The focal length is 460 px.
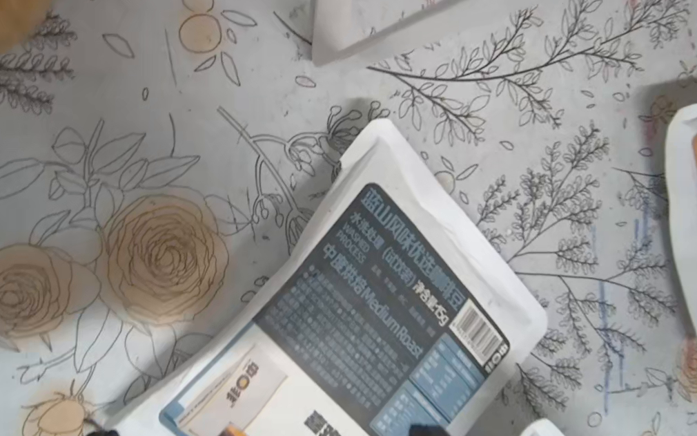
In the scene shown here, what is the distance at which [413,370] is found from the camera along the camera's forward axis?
0.17 meters

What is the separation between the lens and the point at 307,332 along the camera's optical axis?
0.483 feet

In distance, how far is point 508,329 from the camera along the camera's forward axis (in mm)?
182

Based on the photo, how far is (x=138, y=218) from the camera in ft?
0.43

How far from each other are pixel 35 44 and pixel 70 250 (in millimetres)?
56

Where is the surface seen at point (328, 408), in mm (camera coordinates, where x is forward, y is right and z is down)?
(156, -8, 57)

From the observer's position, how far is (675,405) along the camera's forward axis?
228mm

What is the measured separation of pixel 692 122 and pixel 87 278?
0.703ft

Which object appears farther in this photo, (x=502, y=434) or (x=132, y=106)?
(x=502, y=434)

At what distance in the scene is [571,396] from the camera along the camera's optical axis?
0.21 m

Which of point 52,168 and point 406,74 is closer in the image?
point 52,168

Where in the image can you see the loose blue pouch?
[339, 342]

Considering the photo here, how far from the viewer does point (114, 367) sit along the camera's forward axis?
136mm

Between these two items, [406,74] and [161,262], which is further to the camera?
[406,74]

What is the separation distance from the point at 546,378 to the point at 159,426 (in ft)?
0.48

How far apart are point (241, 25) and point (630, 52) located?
0.15 meters

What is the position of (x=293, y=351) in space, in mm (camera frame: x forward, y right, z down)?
(146, -18, 38)

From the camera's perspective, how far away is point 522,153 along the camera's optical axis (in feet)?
0.60
